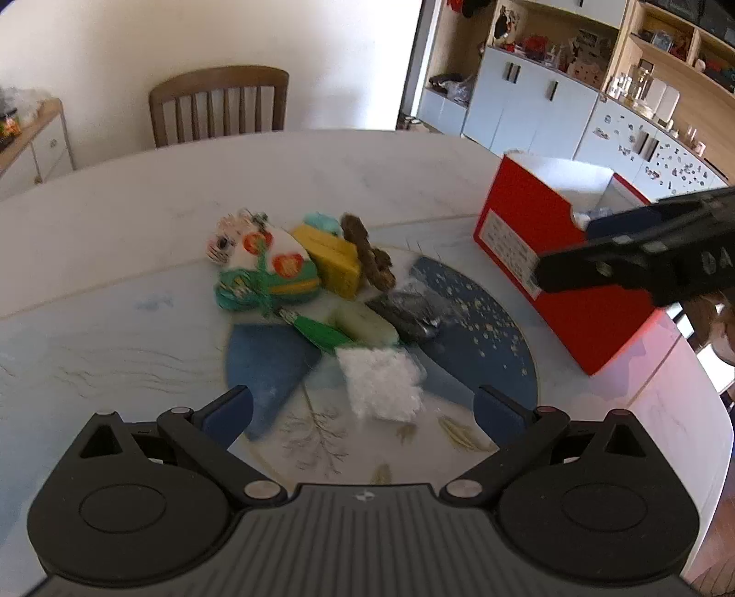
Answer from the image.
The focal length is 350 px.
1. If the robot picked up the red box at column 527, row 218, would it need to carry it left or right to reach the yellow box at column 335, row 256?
left
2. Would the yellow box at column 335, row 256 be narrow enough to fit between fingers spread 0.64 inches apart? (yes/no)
no
